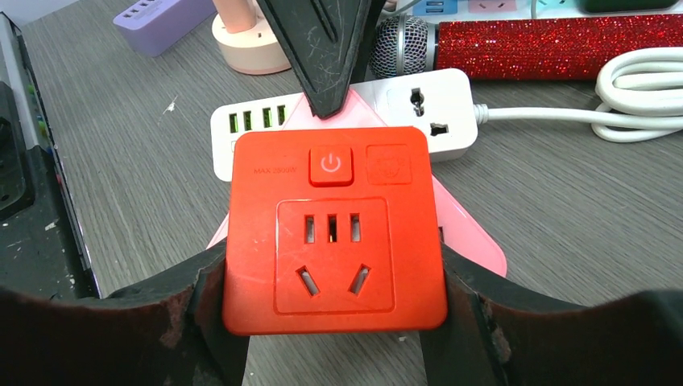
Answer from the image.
Operator: Would a computed width ratio of the red adapter over the power button located at (330, 162) below one be a mistake?
Robot: Yes.
Operator: If you need the longer item, which of the power button located at (330, 162) or the red adapter should you not choose?
Robot: The power button.
Operator: If they were matching objects, which would take up more pixels in this wrist-camera shot, the white power strip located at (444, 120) or the power button located at (330, 162)?
Robot: The power button.
Operator: Sliding the power button located at (330, 162) straight sideways in the image until it meets the white power strip, which direction would it travel: left or right?
Robot: Right.
Operator: Which side should I shove the white power strip from, right or left, so it slides out of the frame across the more distant side edge?
Robot: Right.
Operator: Under the rule 'ignore the power button located at (330, 162) unless it is the farther of it and the white power strip from the lens', is the power button located at (330, 162) ignored?
Robot: Yes.
